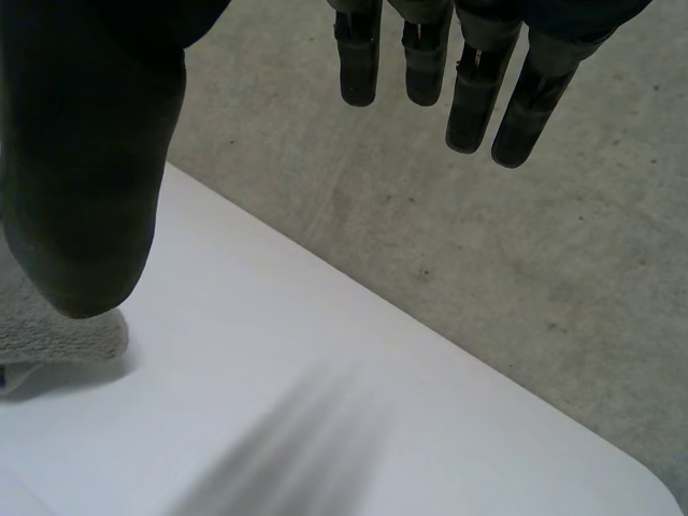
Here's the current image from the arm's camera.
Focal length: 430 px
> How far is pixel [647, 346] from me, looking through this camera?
58.7 cm, roughly.
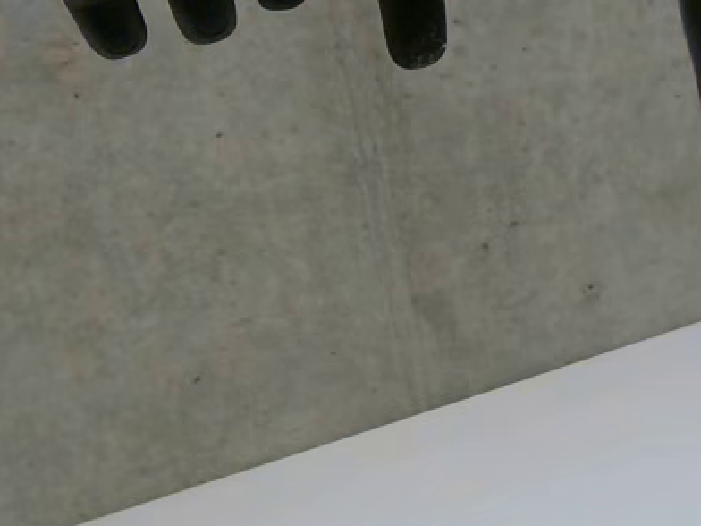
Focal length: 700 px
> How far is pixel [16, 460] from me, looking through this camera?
65.6 cm, roughly.
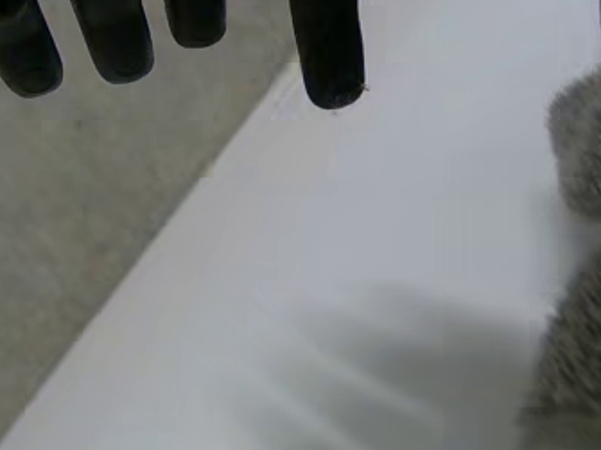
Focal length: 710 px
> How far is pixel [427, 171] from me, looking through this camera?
36.4 cm, roughly.
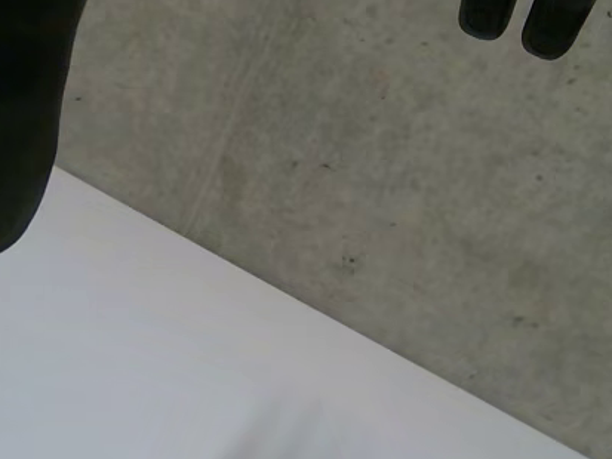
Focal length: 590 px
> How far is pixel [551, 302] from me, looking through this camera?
65.6 cm, roughly.
